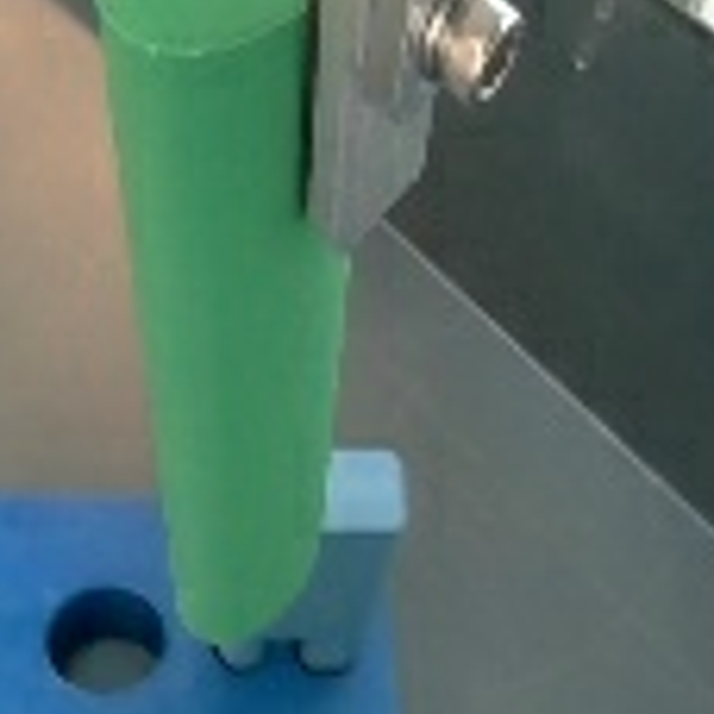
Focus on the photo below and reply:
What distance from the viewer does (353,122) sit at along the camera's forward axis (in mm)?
121

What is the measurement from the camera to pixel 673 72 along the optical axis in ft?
1.358

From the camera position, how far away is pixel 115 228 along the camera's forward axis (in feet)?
1.632

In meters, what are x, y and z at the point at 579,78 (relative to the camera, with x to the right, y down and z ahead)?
(0.096, -0.092, 0.438)

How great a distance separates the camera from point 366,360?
49.3cm

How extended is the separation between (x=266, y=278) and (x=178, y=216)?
1.8 centimetres

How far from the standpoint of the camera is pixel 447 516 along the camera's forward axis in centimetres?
46.9

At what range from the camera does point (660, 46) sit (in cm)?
41.3

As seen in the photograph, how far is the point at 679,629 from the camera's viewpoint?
469 mm

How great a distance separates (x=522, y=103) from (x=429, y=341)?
10.2cm

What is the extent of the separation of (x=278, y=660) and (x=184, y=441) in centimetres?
21.6

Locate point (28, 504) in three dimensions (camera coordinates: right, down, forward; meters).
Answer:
(-0.132, 0.045, 0.383)

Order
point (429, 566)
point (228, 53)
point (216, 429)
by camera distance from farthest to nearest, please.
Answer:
point (429, 566), point (216, 429), point (228, 53)

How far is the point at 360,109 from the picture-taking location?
120 mm

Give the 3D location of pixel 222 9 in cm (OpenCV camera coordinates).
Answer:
(-1.6, -3.2, 11.6)

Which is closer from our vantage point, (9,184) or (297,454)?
(297,454)

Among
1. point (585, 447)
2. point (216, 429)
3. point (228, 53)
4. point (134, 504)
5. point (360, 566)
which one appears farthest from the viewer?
point (585, 447)

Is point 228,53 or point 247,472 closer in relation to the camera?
point 228,53

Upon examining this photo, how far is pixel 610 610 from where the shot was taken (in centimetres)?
46.6

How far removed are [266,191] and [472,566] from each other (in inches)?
13.60

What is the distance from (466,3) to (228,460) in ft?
0.293

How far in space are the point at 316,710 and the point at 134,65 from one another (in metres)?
0.287

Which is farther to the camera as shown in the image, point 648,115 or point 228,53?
point 648,115
